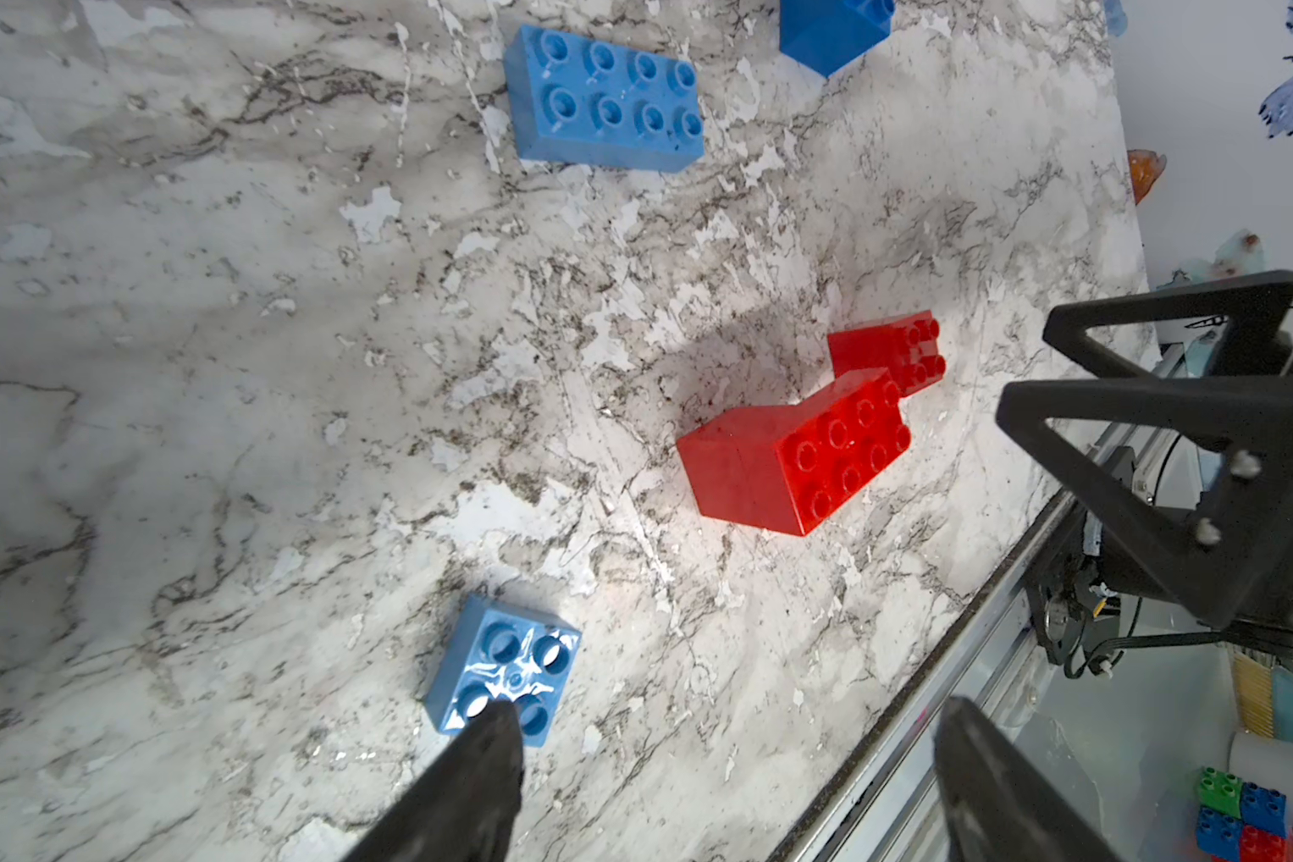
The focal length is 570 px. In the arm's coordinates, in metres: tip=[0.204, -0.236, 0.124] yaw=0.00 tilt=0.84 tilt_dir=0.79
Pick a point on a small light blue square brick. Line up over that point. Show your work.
Small light blue square brick: pixel (506, 668)
Spot straight below the gripper: (514, 601)
Gap right in the picture: about -0.003 m
Gap up in the picture: about -0.017 m
Picture right, in the arm's axes = (cos(yaw), sin(yaw)) = (cos(0.00), sin(0.00)) = (1.000, 0.000)
Picture up, in the arm's axes = (-sin(yaw), cos(yaw)) = (0.000, 1.000)
Move = gap right * picture right + gap up * picture up = -0.003 * (1.000, 0.000) + (-0.017) * (0.000, 1.000) = (-0.003, -0.017) m
New position = tip + move = (0.204, -0.236) + (-0.003, -0.017) = (0.201, -0.253) m
Length of the move = sqrt((-0.003)^2 + (-0.017)^2) = 0.017 m
Lined up before the move (within 0.02 m)? 0.017 < 0.02, so yes
